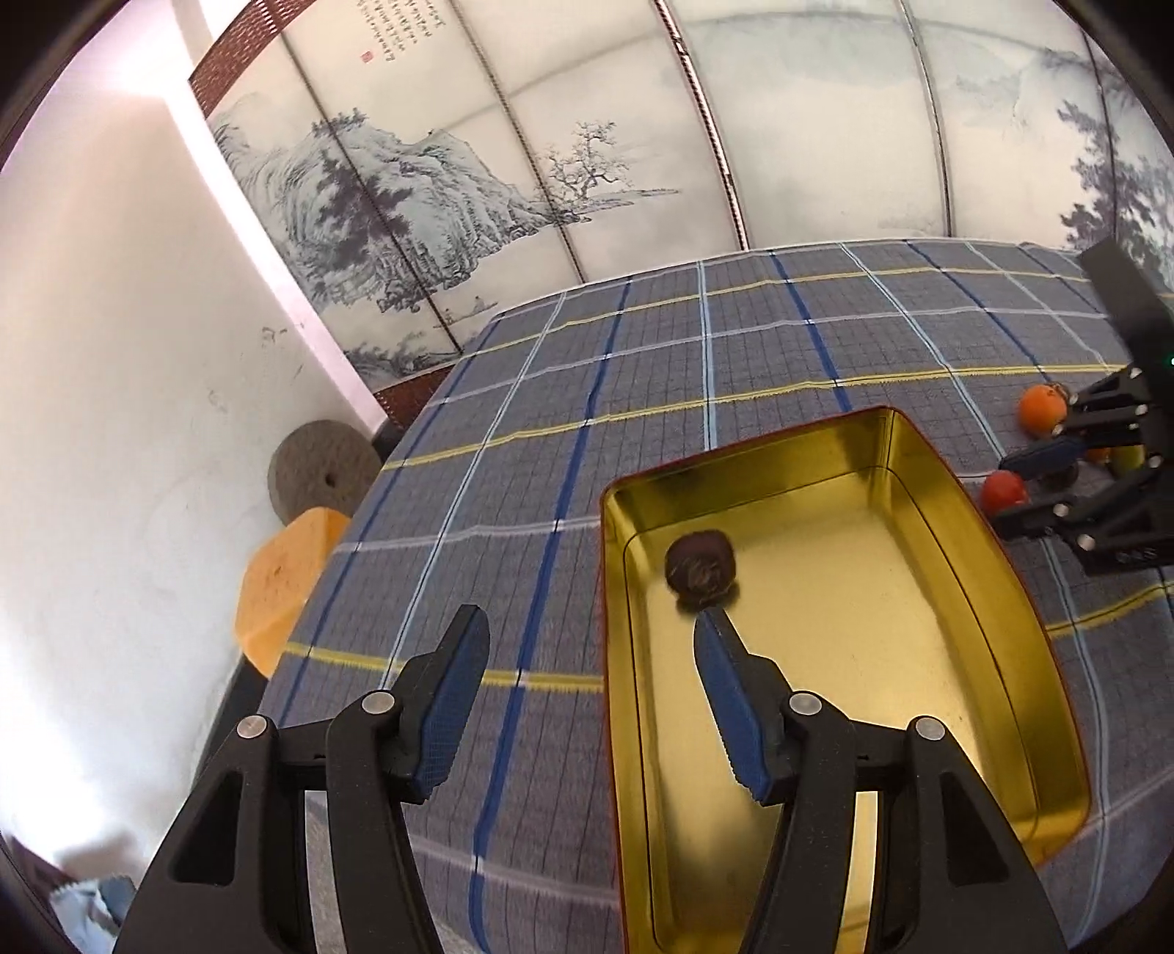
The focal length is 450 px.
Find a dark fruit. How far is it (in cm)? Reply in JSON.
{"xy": [698, 561], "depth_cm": 22.3}
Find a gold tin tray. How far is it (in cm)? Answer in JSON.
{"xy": [882, 594], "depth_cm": 18.9}
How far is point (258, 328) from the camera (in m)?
1.23
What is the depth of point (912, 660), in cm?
16.1
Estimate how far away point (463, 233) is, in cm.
110.1
